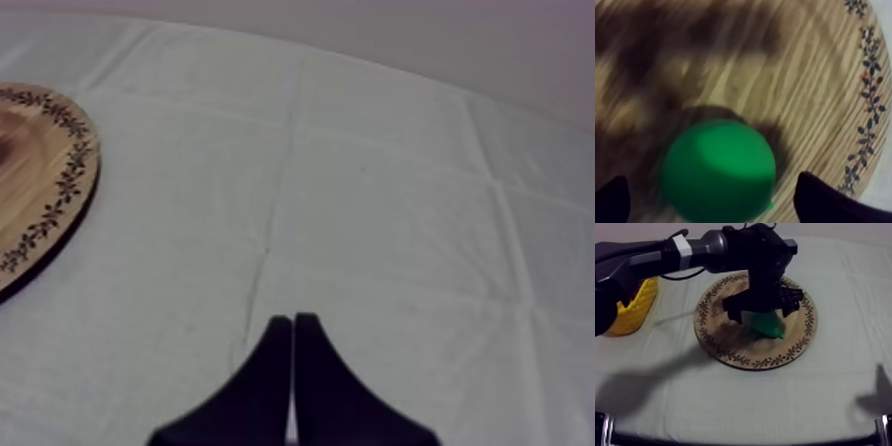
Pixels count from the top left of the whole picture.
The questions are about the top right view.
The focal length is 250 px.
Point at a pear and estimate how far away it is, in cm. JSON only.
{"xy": [719, 168], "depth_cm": 13.4}
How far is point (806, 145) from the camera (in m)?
0.18
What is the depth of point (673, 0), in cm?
16.5
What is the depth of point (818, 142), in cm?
17.8
